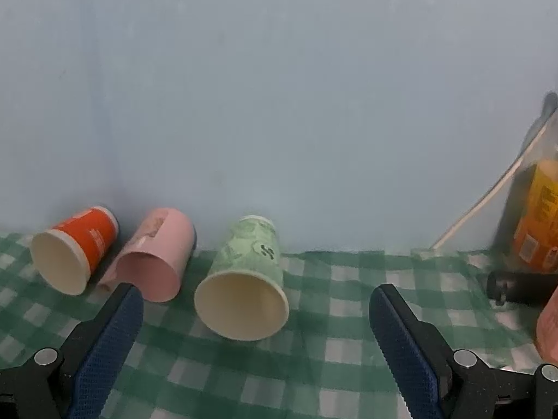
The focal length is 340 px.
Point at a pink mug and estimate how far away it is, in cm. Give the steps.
Position in the image: (156, 232)
Endpoints: (127, 243), (186, 264)
Apparent span = sqrt((186 - 127)**2 + (264 - 243)**2) = 63 px
Actual span ~ 6.8 cm
Distance = focal length * actual span / apparent span = 340 * 6.8 / 63 = 36.7 cm
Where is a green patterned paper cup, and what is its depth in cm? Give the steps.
Position in the image: (241, 301)
Endpoints: (197, 287), (282, 273)
Apparent span = sqrt((282 - 197)**2 + (287 - 273)**2) = 86 px
Actual span ~ 7.9 cm
Distance = focal length * actual span / apparent span = 340 * 7.9 / 86 = 31.2 cm
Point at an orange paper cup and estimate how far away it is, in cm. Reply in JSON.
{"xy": [69, 252], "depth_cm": 34.4}
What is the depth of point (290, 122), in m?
0.36
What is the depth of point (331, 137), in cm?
36.2
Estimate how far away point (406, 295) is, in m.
0.36
